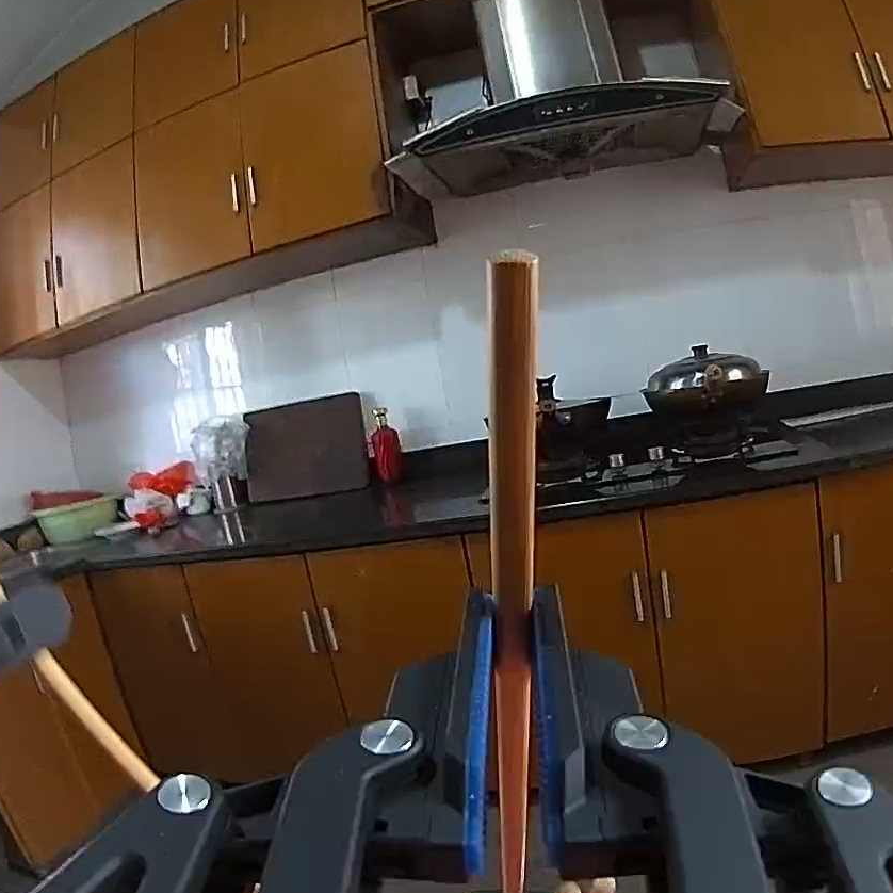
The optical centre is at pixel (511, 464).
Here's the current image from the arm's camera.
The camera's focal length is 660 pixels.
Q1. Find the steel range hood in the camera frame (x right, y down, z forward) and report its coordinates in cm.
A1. [12.0, -76.7, 139.6]

